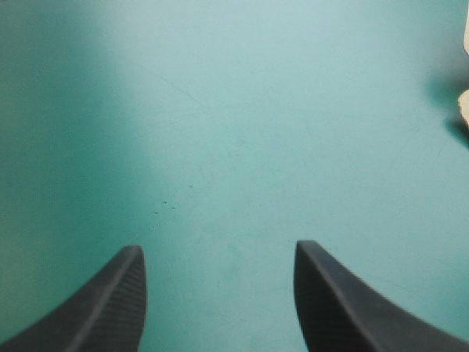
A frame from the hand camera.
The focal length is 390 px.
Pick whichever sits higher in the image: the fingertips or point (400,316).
In the image, the fingertips appear higher than point (400,316).
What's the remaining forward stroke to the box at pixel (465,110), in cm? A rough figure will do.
Roughly 26 cm ahead of the tips.
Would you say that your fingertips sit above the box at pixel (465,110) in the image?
No.
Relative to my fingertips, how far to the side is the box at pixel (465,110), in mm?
Looks like 234 mm to the right.
